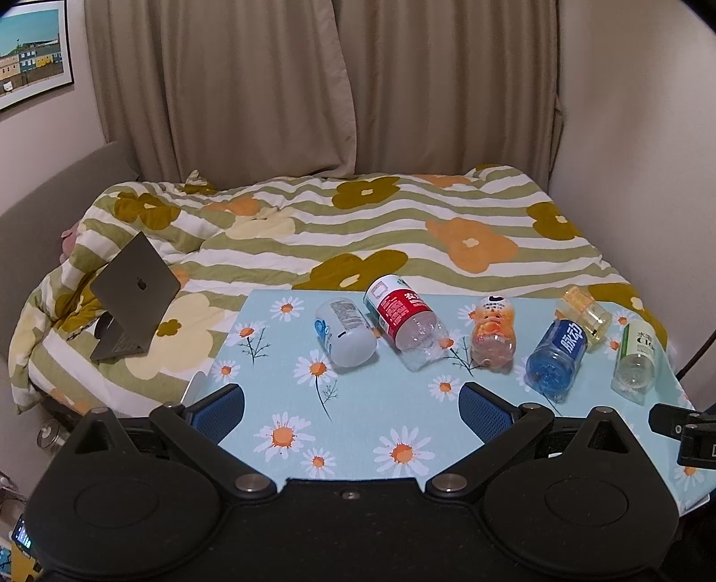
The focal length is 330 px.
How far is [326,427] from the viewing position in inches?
14.18

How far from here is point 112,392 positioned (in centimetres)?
66.6

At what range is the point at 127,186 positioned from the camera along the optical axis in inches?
40.84

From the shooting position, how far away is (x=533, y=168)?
1337mm

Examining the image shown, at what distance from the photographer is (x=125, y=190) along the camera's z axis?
1001 mm

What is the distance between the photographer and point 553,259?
0.848 metres

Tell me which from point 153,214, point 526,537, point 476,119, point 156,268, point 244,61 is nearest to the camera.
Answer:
point 526,537

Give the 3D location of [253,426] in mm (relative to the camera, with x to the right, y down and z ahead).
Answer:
(-114, 134, 362)

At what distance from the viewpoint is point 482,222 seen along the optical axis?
103.4 centimetres

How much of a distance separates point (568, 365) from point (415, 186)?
100.0 centimetres

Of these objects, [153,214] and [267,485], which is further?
[153,214]

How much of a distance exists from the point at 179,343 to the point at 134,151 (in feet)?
4.352

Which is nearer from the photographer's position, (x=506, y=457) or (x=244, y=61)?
(x=506, y=457)

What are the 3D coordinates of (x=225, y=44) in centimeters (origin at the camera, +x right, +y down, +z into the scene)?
(-55.7, -117.8, 104.9)

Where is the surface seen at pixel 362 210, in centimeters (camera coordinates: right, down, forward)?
(4.1, -34.9, 112.9)

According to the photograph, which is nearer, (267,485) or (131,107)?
(267,485)

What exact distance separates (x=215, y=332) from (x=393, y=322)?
1.639ft

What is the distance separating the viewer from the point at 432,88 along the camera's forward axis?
1.197 m

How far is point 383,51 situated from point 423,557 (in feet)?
5.101

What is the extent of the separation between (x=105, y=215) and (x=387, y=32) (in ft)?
4.297

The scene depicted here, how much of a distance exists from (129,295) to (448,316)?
2.356 feet

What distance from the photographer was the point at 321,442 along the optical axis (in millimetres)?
346

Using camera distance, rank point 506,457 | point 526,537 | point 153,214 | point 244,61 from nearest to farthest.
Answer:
point 526,537 → point 506,457 → point 153,214 → point 244,61
